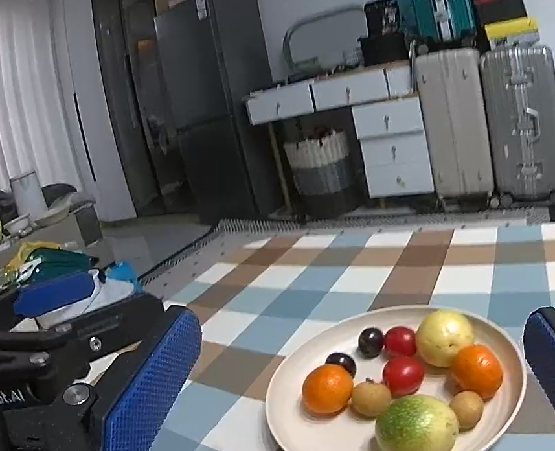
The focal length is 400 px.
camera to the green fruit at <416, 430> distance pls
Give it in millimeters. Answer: 198 millimeters.
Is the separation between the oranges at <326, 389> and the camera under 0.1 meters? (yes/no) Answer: No.
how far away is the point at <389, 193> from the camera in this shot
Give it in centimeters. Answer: 195.3 centimeters.
